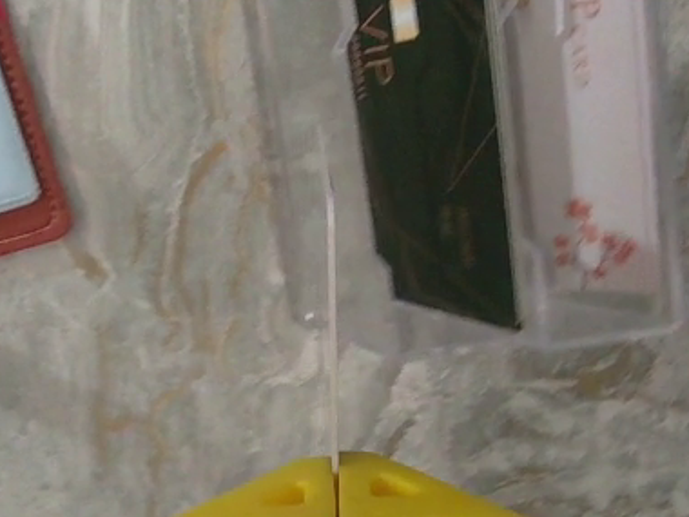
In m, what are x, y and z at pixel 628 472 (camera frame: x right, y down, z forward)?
(0.098, 0.073, 0.249)

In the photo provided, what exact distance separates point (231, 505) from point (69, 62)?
0.483ft

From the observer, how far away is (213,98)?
0.195 meters

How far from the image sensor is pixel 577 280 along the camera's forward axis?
0.575 feet

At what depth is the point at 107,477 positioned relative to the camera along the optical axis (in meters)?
0.210

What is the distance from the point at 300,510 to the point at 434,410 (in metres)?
0.158

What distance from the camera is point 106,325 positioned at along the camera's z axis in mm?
201

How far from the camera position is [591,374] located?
0.782ft

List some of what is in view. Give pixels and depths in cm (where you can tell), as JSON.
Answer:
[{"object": "clear plastic tray", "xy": [291, 93]}, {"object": "black VIP card", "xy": [443, 147], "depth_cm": 17.2}, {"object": "thin card", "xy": [334, 401]}, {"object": "white VIP card", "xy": [588, 93], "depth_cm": 16.1}]

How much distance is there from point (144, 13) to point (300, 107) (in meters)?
0.049

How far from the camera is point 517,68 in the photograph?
169mm

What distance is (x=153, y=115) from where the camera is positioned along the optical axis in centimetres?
19.2

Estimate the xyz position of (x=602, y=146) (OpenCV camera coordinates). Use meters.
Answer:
(0.059, -0.026, 0.163)

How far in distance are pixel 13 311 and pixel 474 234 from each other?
127 mm

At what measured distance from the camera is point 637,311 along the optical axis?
169mm

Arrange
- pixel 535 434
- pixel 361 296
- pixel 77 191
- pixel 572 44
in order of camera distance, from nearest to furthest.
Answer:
1. pixel 572 44
2. pixel 77 191
3. pixel 361 296
4. pixel 535 434

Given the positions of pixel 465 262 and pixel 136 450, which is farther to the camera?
pixel 136 450
